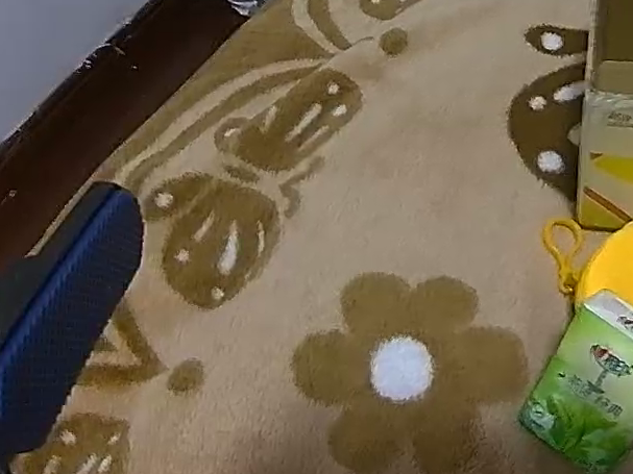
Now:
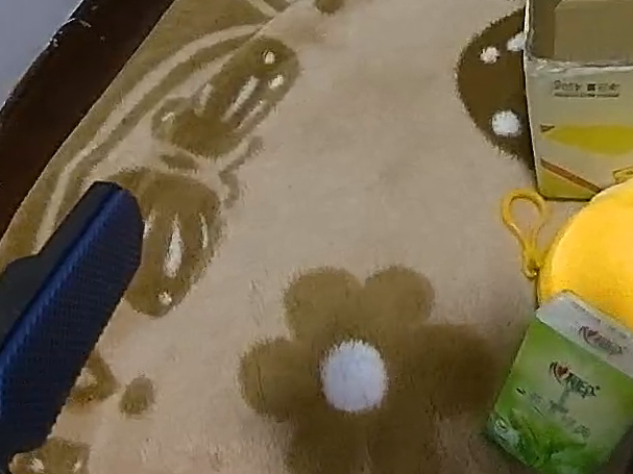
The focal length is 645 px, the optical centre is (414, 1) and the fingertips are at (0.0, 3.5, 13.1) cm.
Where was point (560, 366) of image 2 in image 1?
[601, 348]
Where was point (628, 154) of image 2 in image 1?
out of view
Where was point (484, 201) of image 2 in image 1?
[526, 227]
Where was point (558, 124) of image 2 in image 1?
[605, 152]
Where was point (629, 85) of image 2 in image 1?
out of view
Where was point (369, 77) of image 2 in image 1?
[425, 115]
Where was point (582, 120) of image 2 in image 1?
[625, 151]
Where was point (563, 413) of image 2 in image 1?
[599, 393]
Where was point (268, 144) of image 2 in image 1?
[329, 164]
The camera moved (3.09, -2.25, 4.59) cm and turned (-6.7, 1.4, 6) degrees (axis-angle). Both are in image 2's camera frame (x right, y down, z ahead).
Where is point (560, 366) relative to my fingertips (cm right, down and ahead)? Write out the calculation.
In image 1: (601, 348)
Lens distortion: noticeable, but triangulation still works here
Without the rotation = (601, 348) rotated by (6.7, -1.4, -6) degrees = (604, 235)
Disparity in y = 235 - 366 = -131 px
Pixels from centre = 235 - 1 = 234 px
Depth = (focal length · move down - pixels from centre · move ahead) / disparity = (645 · (-2.25) - 234 · 4.59) / (-131) = (-1451.25 - 1074.06) / (-131) = -2525.31 / (-131) = 19.3 cm
Right of the camera ≈ 5.0 cm
Down from the camera ≈ 12.7 cm
From the fingertips = (right, down, depth) - fingertips = (5.0, 12.7, 19.3) - (0.0, 3.5, 13.1) = (5.0, 9.2, 6.2) cm
Is that point where the fingertips would close? no
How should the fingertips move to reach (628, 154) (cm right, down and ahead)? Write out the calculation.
In image 1: out of view, so can't triangulate
Depth by eye ≈ 26.7 cm
Right of the camera ≈ 9.4 cm
Down from the camera ≈ 6.7 cm
From the fingertips = (right, down, depth) - fingertips = (9.4, 6.7, 26.7) - (0.0, 3.5, 13.1) = (9.4, 3.2, 13.6) cm
Is that point where the fingertips would close? no
